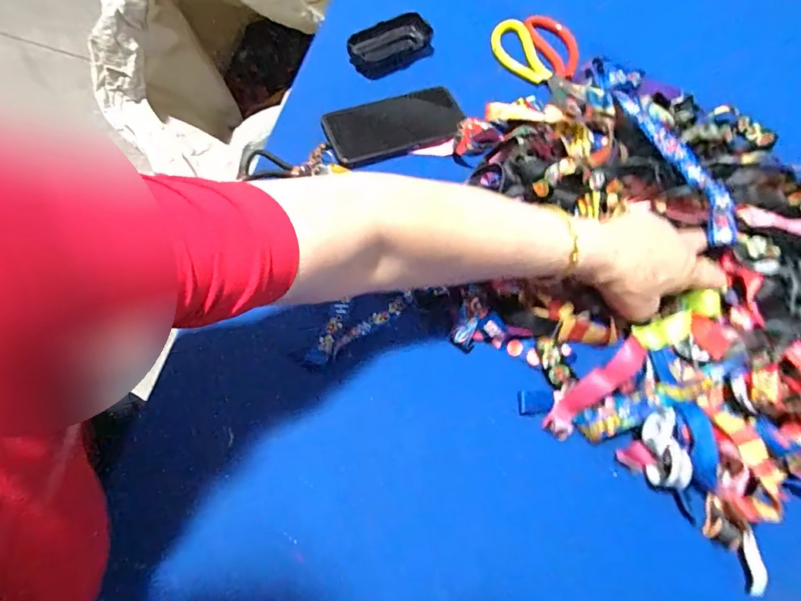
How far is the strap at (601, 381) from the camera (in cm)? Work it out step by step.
Endpoints: (546, 430), (643, 347)
Real span: about 11.6 cm
Span in pixels = sqrt((643 - 546)^2 + (430 - 347)^2) = 128 px
Focal length: about 460 px
Distance = focal length * real span / span in pixels = 460 * 11.6 / 128 = 41.7 cm
